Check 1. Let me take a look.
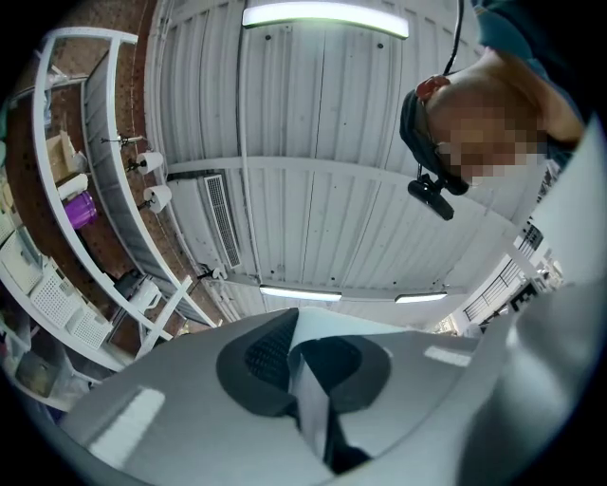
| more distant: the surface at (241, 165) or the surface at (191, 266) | The surface at (191, 266) |
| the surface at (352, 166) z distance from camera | 1.14 meters |
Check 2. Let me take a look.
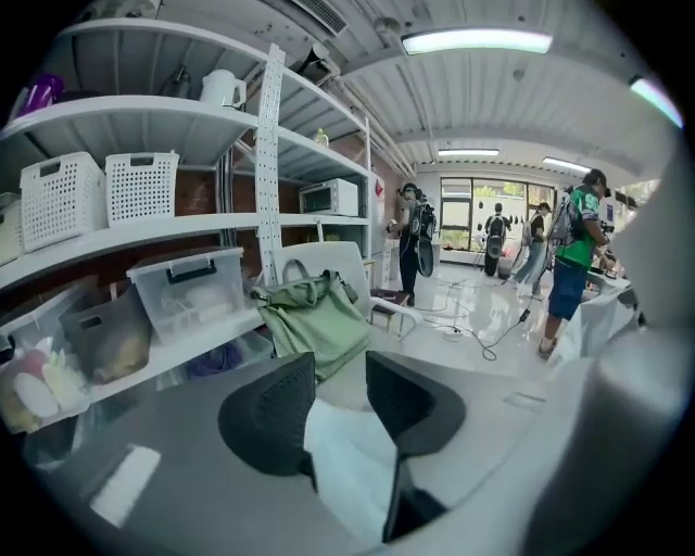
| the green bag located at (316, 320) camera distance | 0.62 meters |
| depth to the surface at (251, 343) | 0.70 meters |
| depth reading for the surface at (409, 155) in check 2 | 3.56 meters |
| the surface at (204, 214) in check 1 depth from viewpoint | 1.45 meters |
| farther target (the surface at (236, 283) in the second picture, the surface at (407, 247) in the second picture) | The surface at (407, 247) in the second picture |
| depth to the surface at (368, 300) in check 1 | 2.25 meters |
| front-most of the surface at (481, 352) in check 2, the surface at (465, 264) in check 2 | The surface at (481, 352) in check 2 |
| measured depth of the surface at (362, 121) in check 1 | 1.05 meters |
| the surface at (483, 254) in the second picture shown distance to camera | 3.84 meters |
